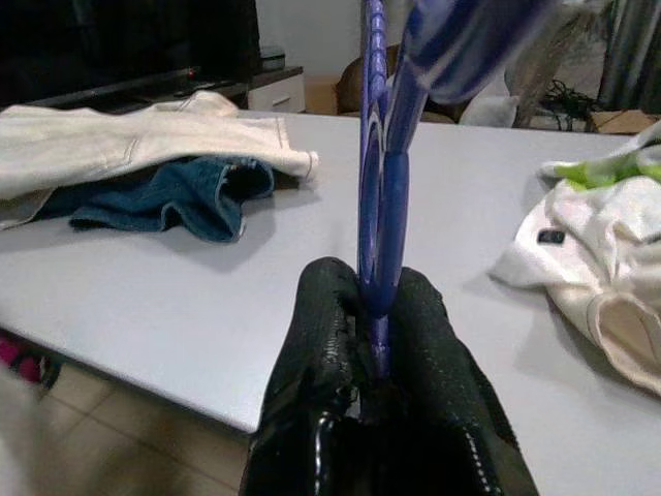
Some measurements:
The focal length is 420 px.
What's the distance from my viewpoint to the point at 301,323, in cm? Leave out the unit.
7.0
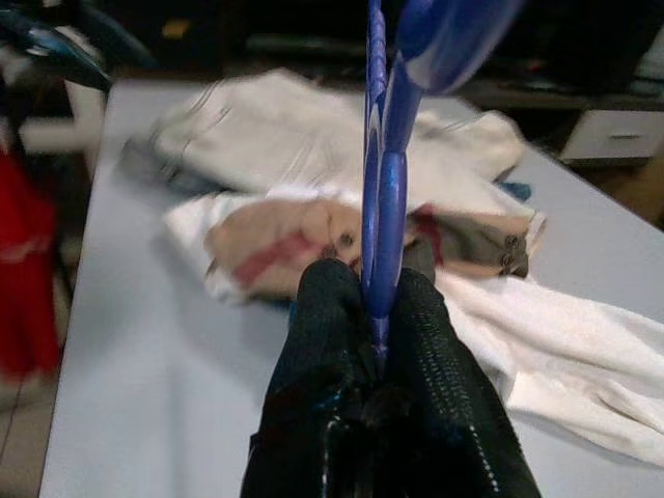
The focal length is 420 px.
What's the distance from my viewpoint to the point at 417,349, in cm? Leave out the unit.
6.6
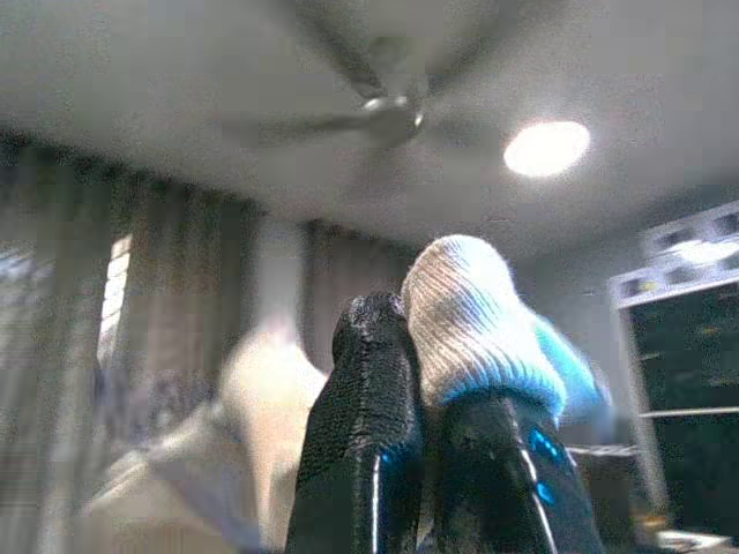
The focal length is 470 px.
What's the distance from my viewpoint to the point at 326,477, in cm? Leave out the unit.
5.7
